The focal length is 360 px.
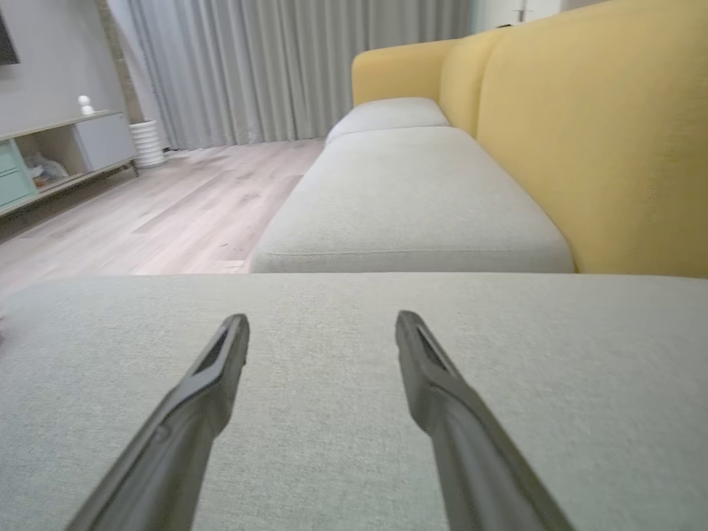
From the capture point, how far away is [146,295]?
1.514 ft

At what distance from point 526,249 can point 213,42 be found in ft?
12.44

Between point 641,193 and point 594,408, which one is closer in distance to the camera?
point 594,408

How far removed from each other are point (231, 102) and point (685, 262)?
152.20 inches

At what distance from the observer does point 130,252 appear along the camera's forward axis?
1.54 metres

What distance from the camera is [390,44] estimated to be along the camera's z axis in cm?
334.4

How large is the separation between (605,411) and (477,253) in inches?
14.45

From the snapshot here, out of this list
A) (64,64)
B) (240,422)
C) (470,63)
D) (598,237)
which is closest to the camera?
(240,422)

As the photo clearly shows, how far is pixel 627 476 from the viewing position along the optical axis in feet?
0.74

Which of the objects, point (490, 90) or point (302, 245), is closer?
point (302, 245)

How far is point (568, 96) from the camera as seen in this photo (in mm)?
728

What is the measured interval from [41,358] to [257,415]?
270 millimetres

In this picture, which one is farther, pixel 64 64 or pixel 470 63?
pixel 64 64

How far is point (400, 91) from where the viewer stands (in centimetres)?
275.8

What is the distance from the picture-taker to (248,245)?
151.6 cm

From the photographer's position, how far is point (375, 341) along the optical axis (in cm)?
34.1

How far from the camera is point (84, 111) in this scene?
2571 mm

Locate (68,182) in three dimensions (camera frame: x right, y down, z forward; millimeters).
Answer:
(-1864, -551, 2221)

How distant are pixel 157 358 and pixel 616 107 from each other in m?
0.70

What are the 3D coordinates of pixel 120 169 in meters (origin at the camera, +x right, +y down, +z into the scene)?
(-2.063, -0.852, 3.082)

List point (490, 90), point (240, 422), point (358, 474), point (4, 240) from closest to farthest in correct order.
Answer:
point (358, 474) < point (240, 422) < point (490, 90) < point (4, 240)

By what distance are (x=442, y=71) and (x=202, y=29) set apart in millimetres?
2315

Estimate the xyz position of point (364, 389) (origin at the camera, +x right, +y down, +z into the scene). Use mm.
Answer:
(8, 100, 289)
